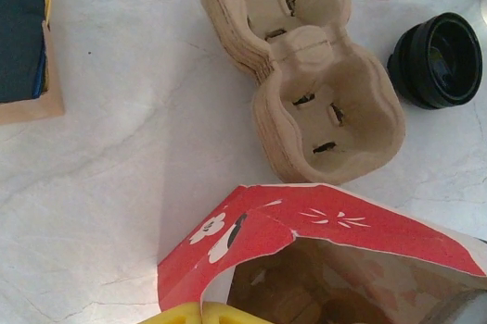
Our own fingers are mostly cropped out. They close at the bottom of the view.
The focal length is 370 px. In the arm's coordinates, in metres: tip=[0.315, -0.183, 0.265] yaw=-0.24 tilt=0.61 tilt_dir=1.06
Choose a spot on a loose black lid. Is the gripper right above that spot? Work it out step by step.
Loose black lid: at (441, 46)
Going straight down, the gripper lands at: (150, 259)
Gap right in the picture ≈ 0.293 m
Gap up in the picture ≈ 0.212 m
Picture right, in the arm's axes = (cos(yaw), sin(yaw)) = (cos(-0.24), sin(-0.24)) = (0.971, -0.238)
Picture up, in the arm's axes = (-sin(yaw), cos(yaw)) = (0.238, 0.971)
Move = gap right × picture right + gap up × picture up = 0.293 × (0.971, -0.238) + 0.212 × (0.238, 0.971) = (0.335, 0.136) m
New position = tip + move = (0.315, -0.183) + (0.335, 0.136) = (0.650, -0.047) m
Length of the move = √(0.335² + 0.136²) = 0.362 m
Lined up (within 0.02 m)? 0.362 ≥ 0.02, so no
